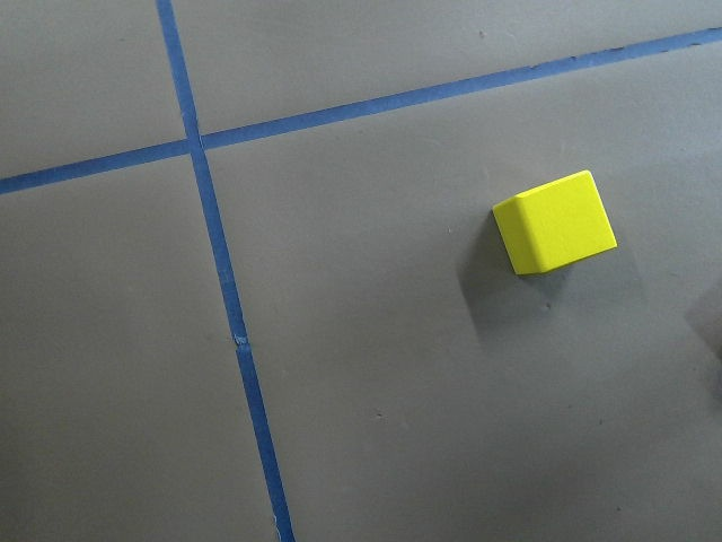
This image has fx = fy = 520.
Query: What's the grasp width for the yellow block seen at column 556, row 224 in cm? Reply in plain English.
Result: The real-world width of the yellow block seen at column 556, row 224 is close to 6.3 cm.
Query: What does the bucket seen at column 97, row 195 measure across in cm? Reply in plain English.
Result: The camera can't see the bucket from here.
